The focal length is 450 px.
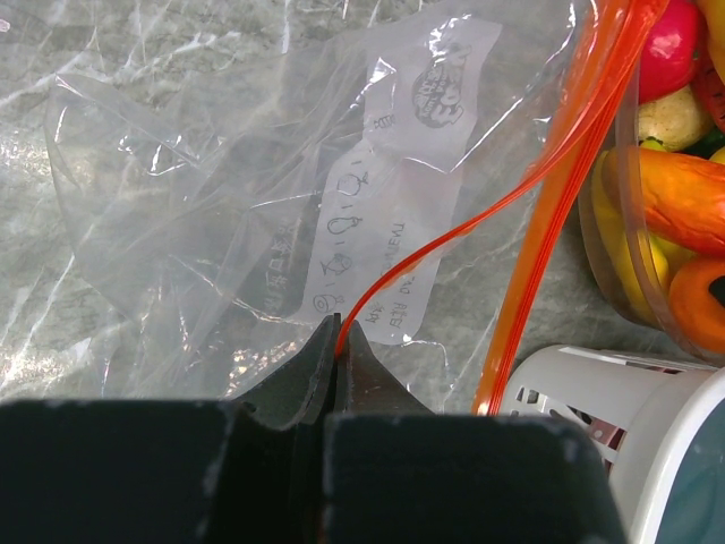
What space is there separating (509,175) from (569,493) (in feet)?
1.253

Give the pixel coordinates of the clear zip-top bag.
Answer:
(261,215)

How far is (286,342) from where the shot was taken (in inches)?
12.36

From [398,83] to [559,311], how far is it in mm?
258

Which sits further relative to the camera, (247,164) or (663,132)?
(663,132)

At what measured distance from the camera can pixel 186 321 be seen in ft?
0.933

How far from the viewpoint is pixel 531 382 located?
14.49 inches

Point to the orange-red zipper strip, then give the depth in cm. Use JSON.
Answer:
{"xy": [425, 244], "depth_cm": 35.1}

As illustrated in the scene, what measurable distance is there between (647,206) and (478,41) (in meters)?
0.181

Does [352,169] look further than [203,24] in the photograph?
Yes

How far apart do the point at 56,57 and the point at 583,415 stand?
0.401 m

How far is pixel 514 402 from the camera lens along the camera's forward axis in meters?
0.374

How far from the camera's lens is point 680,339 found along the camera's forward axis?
0.331 m

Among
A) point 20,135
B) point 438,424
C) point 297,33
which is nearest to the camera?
point 438,424

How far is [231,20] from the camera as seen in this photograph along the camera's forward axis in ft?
0.905

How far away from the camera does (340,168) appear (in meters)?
0.317

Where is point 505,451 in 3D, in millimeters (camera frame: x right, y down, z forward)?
(10, 13, 31)

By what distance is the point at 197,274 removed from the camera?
0.284 m

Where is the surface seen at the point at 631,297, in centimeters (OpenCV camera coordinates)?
(23.1, 1.9, 37.5)
